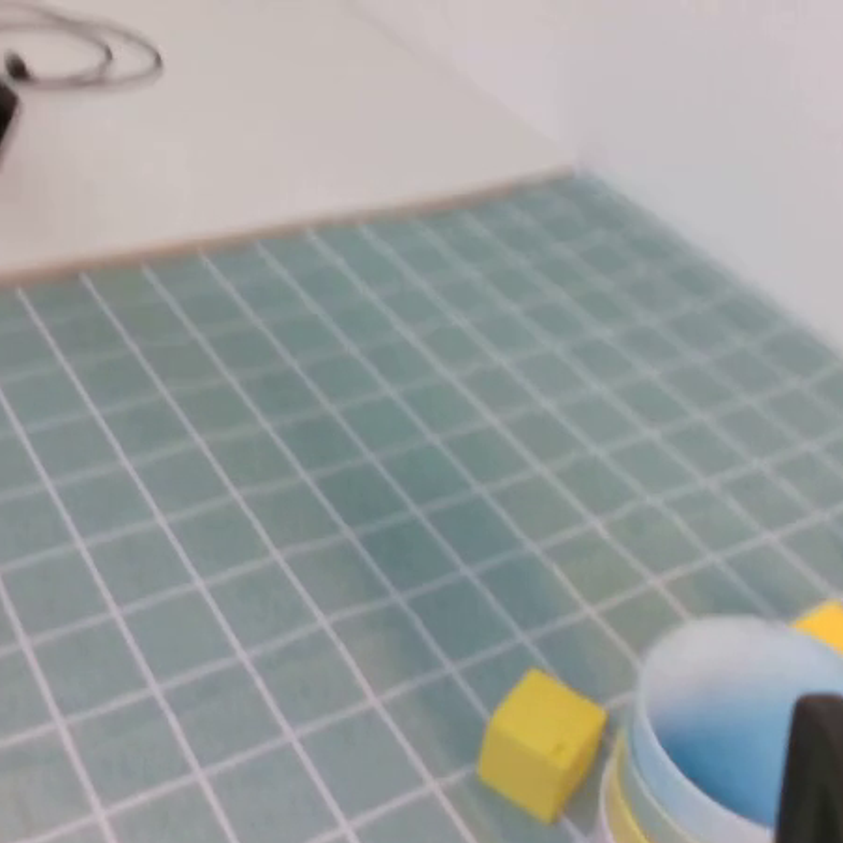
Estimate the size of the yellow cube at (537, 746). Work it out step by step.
Physical size ≈ 4.7 cm
Edge pixels: (504, 796), (574, 692)
Size in pixels = sqrt((574 - 504)^2 + (796 - 692)^2) = 125 px
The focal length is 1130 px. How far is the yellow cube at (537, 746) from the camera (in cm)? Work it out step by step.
Depth = focal length * physical size / size in pixels = 1130 * 4.7 / 125 = 42.5 cm
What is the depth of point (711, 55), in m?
0.700
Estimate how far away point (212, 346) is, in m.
0.622
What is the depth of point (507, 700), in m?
0.423
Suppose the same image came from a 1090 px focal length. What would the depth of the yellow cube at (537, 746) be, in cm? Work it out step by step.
Depth = focal length * physical size / size in pixels = 1090 * 4.7 / 125 = 41.0 cm
